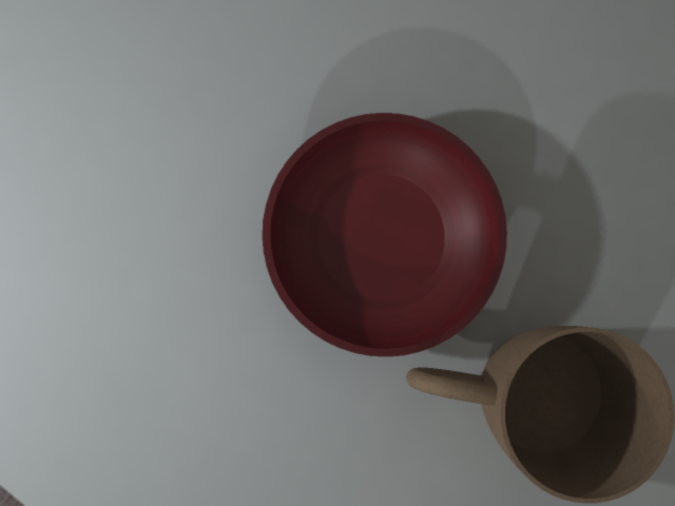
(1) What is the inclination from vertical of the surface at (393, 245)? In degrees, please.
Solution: 90
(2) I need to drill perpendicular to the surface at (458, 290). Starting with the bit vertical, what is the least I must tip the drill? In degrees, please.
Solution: 40
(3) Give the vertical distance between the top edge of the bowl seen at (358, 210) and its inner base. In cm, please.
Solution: 2.6
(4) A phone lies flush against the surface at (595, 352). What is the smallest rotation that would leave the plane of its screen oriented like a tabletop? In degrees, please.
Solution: 83
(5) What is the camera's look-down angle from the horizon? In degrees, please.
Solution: 87
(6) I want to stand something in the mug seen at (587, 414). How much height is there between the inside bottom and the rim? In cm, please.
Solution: 7.2
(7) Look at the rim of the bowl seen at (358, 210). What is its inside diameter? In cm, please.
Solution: 12.3
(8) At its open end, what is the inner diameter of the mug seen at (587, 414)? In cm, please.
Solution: 7.8
